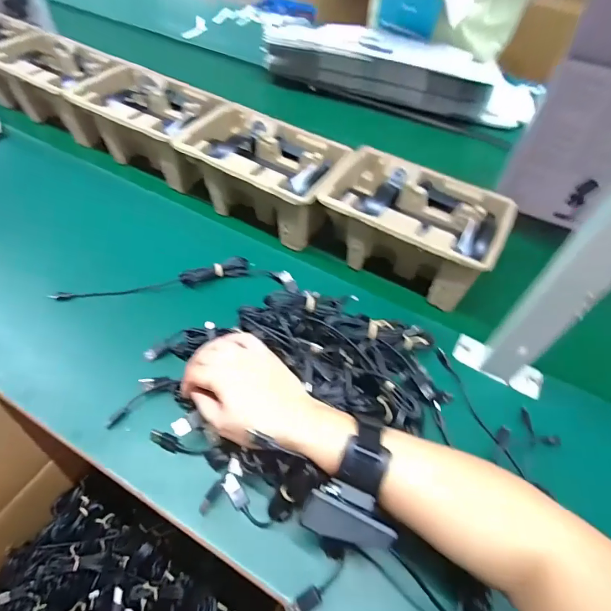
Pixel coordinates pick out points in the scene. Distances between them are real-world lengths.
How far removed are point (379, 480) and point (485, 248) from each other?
0.307m

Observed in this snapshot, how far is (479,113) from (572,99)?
27.8 centimetres

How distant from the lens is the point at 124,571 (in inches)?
24.56

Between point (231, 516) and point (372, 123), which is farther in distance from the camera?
point (372, 123)

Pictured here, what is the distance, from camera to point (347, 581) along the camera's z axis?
0.353 meters

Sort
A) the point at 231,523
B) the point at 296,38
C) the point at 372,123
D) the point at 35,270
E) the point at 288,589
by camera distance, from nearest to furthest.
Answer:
the point at 288,589 < the point at 231,523 < the point at 35,270 < the point at 296,38 < the point at 372,123

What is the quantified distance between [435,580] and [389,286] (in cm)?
35.2

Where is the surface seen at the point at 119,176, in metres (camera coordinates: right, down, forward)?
(-0.324, -0.225, 0.686)

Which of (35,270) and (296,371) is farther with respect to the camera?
(35,270)

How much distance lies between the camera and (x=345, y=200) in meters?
0.507

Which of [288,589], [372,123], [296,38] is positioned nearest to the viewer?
[288,589]

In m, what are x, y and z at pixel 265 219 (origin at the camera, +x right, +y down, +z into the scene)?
(-0.062, -0.133, 0.609)

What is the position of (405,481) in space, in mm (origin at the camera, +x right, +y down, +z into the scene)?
(74, 129, 289)

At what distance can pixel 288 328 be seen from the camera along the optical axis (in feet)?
1.218

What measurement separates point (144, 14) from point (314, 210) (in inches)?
91.39

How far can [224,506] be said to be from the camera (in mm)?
380

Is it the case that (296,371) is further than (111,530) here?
No

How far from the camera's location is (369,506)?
0.308m

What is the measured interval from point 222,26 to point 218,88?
0.510 feet

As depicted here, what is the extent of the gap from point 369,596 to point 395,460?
5.94 inches

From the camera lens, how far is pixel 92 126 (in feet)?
2.159

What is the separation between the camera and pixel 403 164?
559 mm

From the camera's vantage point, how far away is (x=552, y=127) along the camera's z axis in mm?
584
